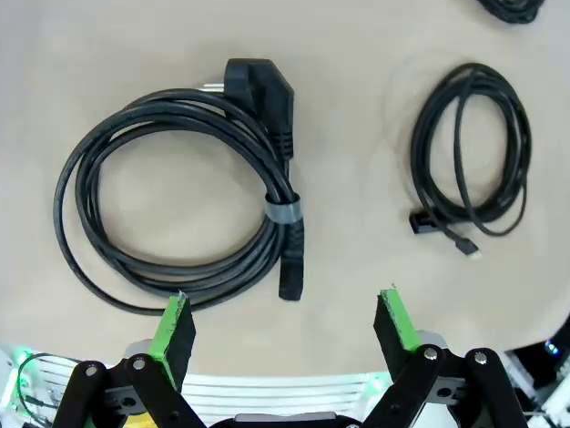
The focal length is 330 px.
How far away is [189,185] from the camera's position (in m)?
0.21

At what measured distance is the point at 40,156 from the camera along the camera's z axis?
182mm

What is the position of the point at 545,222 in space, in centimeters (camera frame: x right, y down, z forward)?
(30.7, 0.9, 30.3)

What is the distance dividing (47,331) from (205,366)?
15.3cm

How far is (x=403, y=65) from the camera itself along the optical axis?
210 mm

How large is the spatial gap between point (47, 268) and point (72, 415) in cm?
19.5

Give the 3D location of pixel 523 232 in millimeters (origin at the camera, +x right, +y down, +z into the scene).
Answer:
(263, 20, 298)

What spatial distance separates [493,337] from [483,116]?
0.986ft

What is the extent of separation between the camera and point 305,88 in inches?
8.07

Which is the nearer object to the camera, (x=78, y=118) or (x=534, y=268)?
(x=78, y=118)

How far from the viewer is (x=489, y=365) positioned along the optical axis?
0.08 m

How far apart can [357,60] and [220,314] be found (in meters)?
0.22

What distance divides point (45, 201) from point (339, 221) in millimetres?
220

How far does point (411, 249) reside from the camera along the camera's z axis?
0.884 ft

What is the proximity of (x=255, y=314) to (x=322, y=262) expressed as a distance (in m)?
0.07

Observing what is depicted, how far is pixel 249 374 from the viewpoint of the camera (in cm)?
28.9

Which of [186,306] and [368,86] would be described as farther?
[368,86]

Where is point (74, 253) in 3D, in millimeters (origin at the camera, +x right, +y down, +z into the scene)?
(-159, 29, 213)

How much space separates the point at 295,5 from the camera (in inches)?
7.19

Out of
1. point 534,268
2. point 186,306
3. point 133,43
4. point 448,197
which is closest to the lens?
point 186,306

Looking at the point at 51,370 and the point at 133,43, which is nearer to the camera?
the point at 133,43

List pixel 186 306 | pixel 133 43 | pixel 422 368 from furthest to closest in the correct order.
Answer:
1. pixel 133 43
2. pixel 186 306
3. pixel 422 368

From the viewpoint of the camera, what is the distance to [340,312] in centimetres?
28.0
